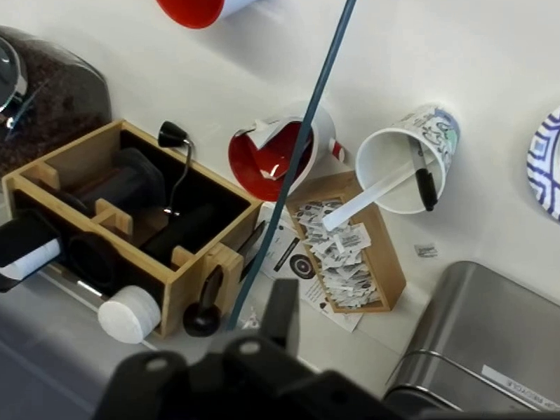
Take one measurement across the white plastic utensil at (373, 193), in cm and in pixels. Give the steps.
Real size: about 10.6 cm
Opposite edges: (324, 226), (414, 166)
Size in the image = sqrt((414 - 324)^2 + (226 - 166)^2) = 108 px
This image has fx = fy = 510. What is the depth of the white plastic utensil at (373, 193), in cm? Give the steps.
Distance = focal length * real size / size in the image = 510 * 10.6 / 108 = 50.1 cm
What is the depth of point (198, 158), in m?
0.748
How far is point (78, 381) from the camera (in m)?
0.653
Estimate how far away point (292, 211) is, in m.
0.638
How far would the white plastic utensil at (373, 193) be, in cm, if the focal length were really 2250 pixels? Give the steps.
Distance = focal length * real size / size in the image = 2250 * 10.6 / 108 = 220.8 cm
